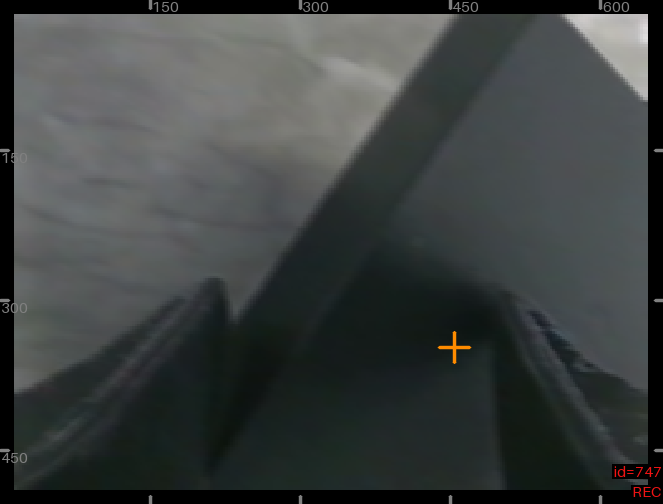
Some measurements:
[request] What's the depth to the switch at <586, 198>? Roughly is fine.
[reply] Around 150 mm.
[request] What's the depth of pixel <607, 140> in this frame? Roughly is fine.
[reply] It's 149 mm away.
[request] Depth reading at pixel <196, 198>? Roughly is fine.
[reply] 154 mm.
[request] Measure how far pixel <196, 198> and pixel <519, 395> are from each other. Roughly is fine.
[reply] It's about 65 mm.
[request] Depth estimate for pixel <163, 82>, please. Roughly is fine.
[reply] 147 mm.
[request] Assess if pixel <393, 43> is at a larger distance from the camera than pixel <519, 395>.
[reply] yep
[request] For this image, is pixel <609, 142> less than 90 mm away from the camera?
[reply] nope
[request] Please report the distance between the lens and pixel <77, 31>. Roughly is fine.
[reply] It's about 141 mm away.
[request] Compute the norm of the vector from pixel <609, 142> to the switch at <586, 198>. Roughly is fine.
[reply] ~10 mm
